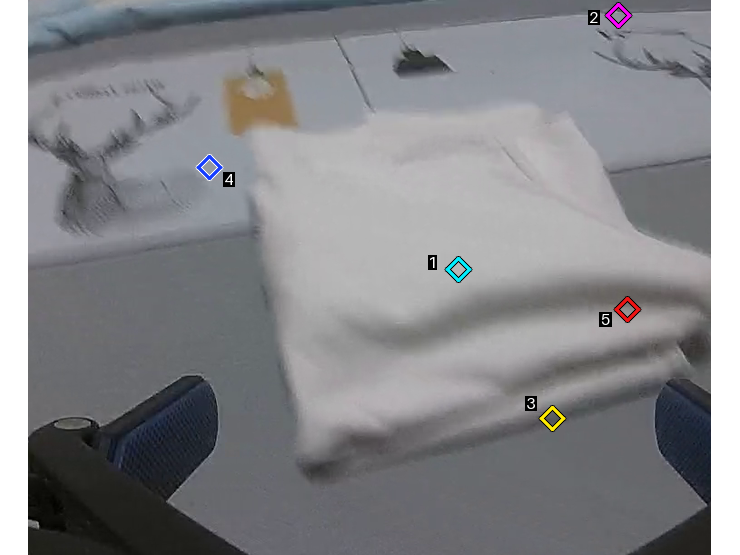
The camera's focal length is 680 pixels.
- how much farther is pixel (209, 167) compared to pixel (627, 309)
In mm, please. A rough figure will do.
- about 174 millimetres
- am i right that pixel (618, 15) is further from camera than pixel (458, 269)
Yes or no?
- yes
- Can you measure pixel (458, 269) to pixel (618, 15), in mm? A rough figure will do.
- about 566 millimetres
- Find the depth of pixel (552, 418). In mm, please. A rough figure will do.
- about 343 millimetres
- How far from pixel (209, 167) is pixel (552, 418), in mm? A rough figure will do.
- about 330 millimetres
